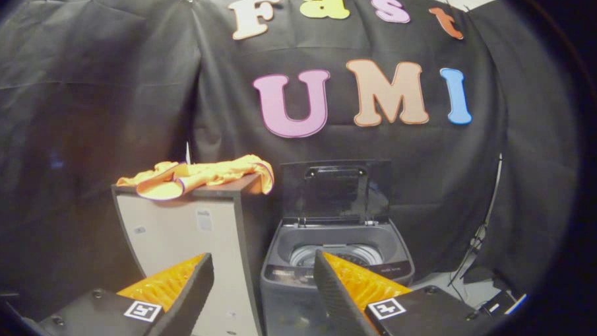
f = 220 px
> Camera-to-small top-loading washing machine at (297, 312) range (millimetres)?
I'd estimate 418 mm.
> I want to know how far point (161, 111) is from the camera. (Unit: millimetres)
Roughly 676 mm.
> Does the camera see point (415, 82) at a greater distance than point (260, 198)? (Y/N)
Y
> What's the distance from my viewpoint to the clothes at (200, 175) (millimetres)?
389 mm.
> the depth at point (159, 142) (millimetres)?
The depth is 679 mm.
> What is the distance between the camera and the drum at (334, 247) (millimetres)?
658 mm, roughly.
